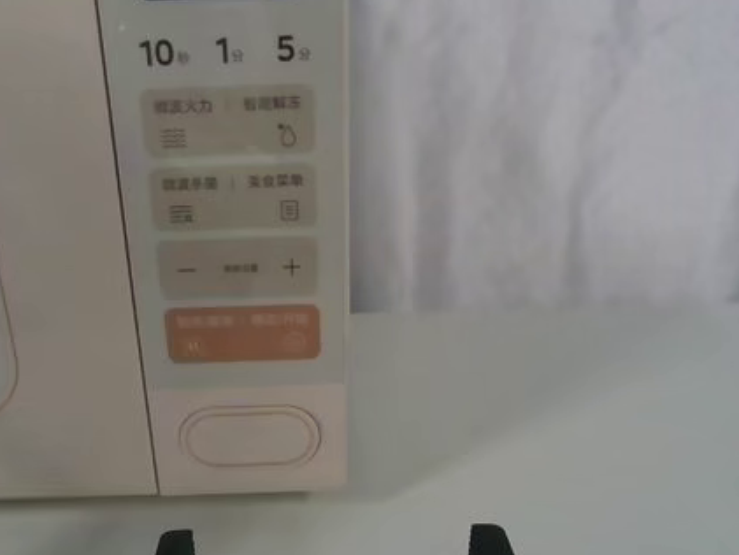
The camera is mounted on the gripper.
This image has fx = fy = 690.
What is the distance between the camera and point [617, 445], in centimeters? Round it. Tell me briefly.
Point [617, 445] sits 36 cm from the camera.
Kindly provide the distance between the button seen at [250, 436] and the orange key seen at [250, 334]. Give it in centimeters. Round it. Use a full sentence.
The distance of the button seen at [250, 436] from the orange key seen at [250, 334] is about 5 cm.
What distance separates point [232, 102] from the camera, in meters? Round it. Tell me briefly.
From the lens, point [232, 102] is about 0.23 m away.
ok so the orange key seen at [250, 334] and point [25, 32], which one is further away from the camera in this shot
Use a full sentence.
When the orange key seen at [250, 334] and point [25, 32] are compared by camera distance, the farther is the orange key seen at [250, 334].
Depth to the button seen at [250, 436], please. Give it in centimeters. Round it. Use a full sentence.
The range from the camera to the button seen at [250, 436] is 27 cm.
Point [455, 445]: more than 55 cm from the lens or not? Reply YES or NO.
NO
